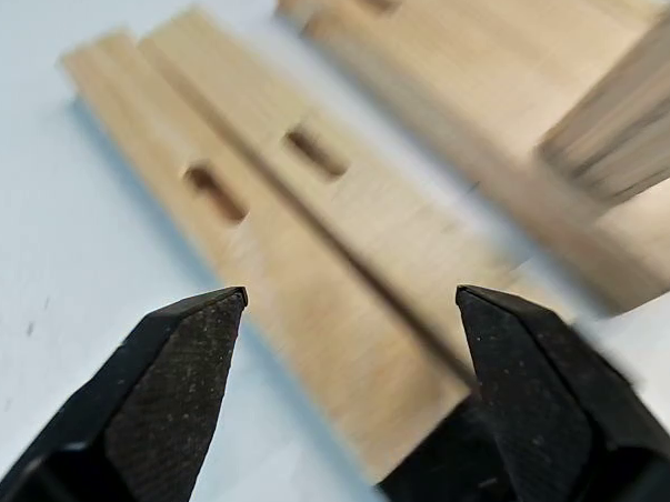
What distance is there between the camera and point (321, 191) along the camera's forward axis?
0.156 meters

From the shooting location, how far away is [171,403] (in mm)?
62

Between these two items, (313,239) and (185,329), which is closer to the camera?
(185,329)

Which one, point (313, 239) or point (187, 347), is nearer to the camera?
point (187, 347)

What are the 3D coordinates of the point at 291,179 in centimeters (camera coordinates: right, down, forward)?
(-2.0, -3.4, 16.1)

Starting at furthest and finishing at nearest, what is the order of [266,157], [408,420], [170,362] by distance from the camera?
[266,157], [408,420], [170,362]

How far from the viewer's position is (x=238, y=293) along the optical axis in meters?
0.097

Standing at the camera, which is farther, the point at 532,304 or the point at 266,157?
the point at 266,157

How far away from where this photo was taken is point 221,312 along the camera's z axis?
0.085 metres

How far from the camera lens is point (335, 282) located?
13.4 cm

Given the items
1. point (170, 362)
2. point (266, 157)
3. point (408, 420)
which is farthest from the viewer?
point (266, 157)

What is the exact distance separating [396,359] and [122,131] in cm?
17.4

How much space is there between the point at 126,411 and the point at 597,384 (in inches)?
2.97

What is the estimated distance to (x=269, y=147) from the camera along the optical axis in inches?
6.74

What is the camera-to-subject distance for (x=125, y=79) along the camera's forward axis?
194 millimetres

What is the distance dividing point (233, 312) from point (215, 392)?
0.072 feet

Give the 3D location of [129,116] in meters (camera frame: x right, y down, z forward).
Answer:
(-0.107, -0.070, 0.182)

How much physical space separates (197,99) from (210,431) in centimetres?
17.3

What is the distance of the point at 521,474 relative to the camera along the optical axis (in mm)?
63

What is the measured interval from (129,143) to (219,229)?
7.2 cm

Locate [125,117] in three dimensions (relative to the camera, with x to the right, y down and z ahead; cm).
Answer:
(-10.9, -6.9, 18.2)

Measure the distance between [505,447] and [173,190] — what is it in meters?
0.161

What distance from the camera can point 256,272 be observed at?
0.451ft
